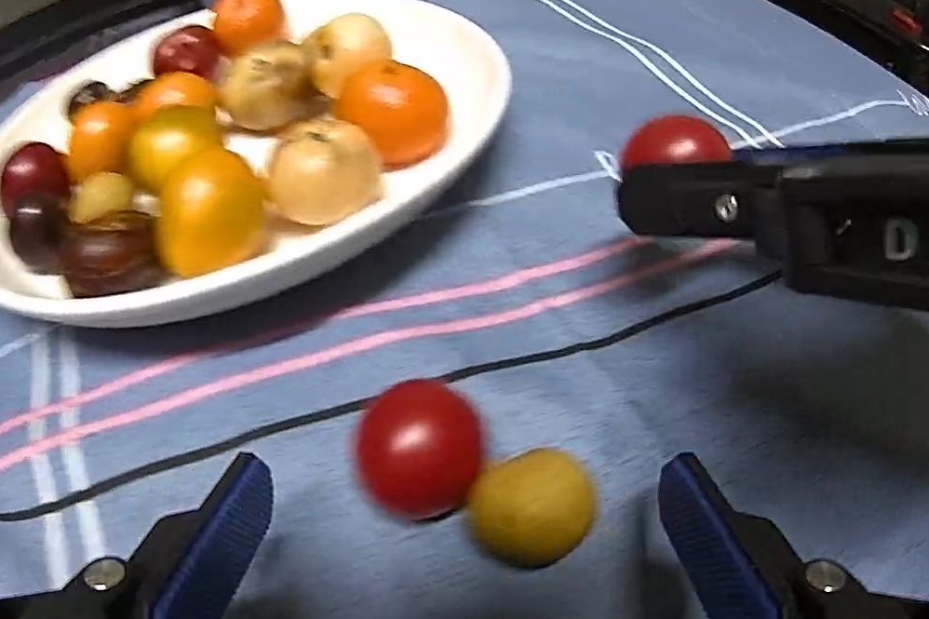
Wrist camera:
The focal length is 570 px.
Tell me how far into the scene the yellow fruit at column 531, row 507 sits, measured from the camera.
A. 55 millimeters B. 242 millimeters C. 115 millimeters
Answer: C
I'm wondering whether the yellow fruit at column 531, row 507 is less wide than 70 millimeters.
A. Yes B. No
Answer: A
